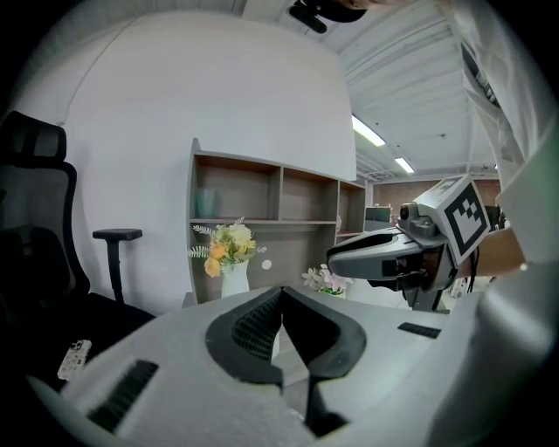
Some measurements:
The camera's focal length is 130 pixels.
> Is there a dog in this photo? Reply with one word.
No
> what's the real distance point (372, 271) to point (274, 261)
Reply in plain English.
The distance of point (372, 271) from point (274, 261) is about 55 centimeters.
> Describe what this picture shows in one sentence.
A wide-angle view from a gripper shows its dark fingers over a pale tabletop, with an office chair on the left, a shelf unit with flowers behind, and another handheld gripper bearing a black-and-white marker on the right.
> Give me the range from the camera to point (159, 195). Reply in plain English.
The camera sees point (159, 195) at a depth of 40 centimeters.
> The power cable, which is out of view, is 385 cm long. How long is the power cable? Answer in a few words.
385 cm
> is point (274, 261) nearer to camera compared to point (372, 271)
Nope.
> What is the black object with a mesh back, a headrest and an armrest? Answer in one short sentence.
It is an office chair.
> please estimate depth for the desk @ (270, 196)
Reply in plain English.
The depth of the desk @ (270, 196) is 56 centimeters.
